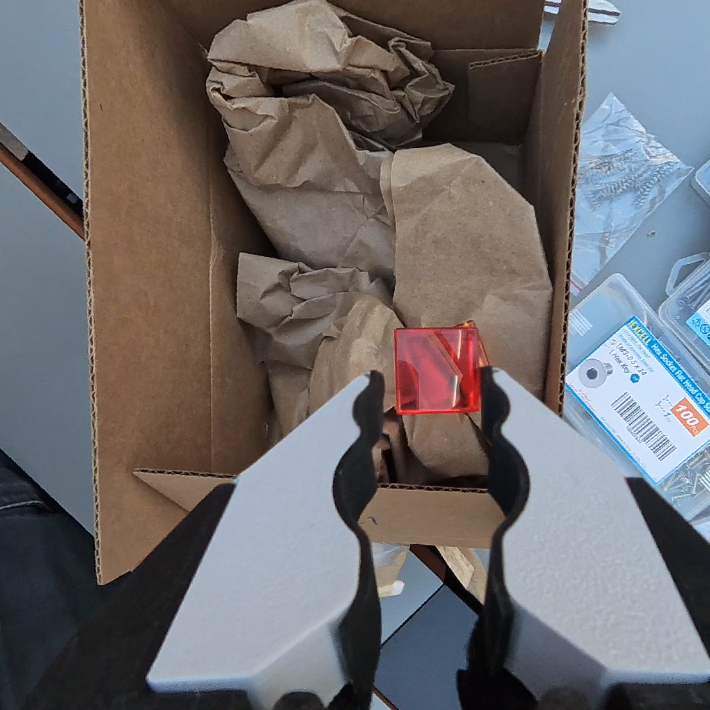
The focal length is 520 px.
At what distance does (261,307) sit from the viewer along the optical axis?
291 mm

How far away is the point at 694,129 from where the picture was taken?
0.31 meters

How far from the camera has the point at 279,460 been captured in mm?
102

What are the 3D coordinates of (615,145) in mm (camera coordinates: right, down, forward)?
(167, -129, 321)

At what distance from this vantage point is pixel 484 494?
176mm

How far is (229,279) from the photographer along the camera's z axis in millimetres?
291

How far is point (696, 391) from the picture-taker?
0.29 metres

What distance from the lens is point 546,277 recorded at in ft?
0.58

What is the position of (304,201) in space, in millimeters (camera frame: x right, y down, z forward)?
(-21, -74, 283)

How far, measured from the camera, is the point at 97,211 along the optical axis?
0.663 ft

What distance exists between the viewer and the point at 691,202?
308 millimetres
